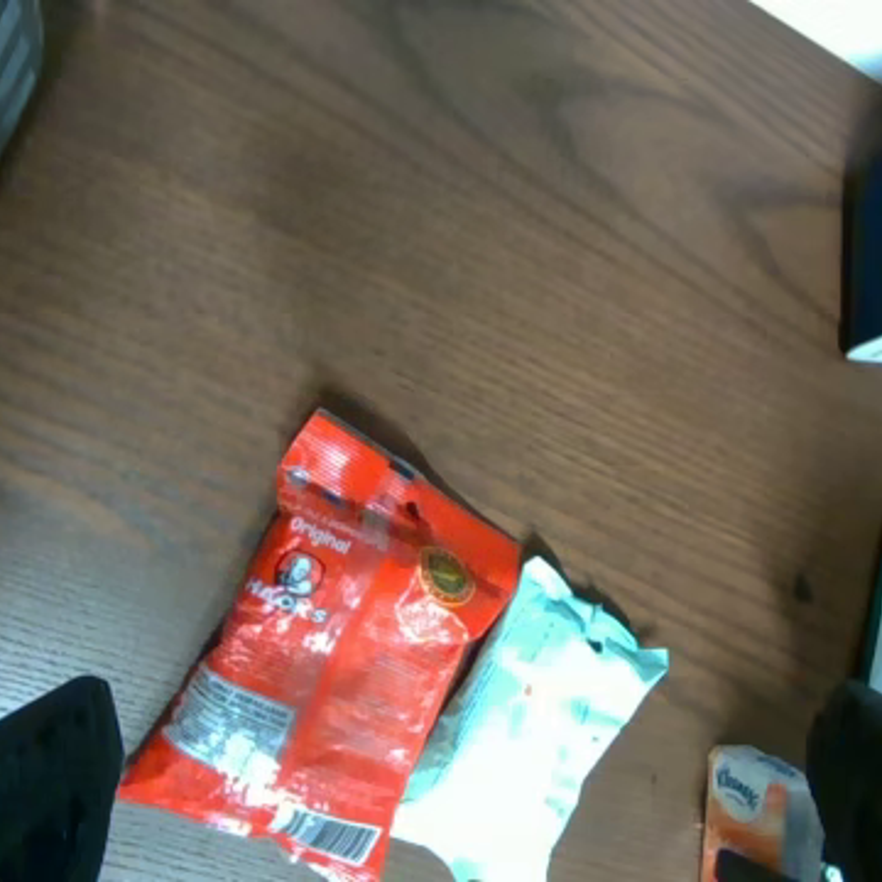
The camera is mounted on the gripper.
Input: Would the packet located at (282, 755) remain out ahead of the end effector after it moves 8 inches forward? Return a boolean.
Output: False
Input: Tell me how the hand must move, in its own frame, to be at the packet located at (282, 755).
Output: Shift 2.6 inches to the left, 6.4 inches down and 5.7 inches forward.
